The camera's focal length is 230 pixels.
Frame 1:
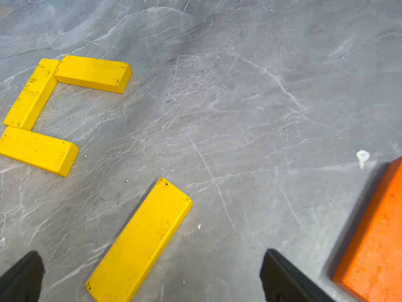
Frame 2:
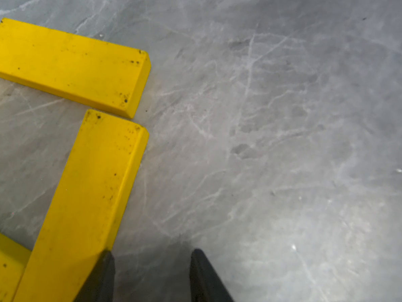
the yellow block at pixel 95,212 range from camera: 90 millimeters.
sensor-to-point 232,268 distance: 104 millimeters.
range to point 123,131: 96 millimeters.
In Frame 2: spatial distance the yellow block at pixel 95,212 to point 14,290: 45 millimeters.
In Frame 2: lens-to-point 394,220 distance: 110 millimeters.
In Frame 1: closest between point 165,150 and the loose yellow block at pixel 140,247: The loose yellow block at pixel 140,247.
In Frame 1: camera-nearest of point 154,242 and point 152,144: Point 154,242.
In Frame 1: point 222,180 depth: 193 millimeters.
